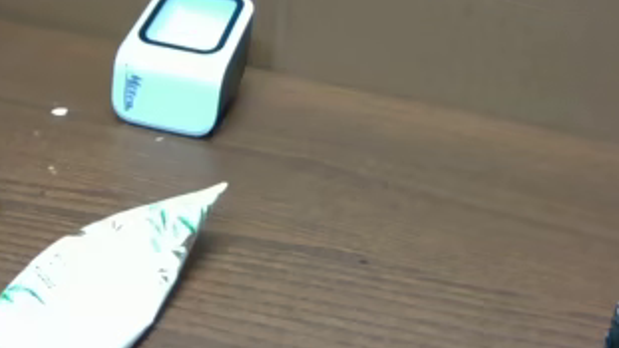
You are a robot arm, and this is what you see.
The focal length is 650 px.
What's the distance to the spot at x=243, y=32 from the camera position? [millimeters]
528 millimetres
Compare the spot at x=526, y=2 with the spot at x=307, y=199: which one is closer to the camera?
the spot at x=307, y=199
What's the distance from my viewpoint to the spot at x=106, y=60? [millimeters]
624 millimetres
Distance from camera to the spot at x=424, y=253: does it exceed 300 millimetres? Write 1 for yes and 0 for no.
1
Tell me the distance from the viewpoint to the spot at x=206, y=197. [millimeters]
377 millimetres
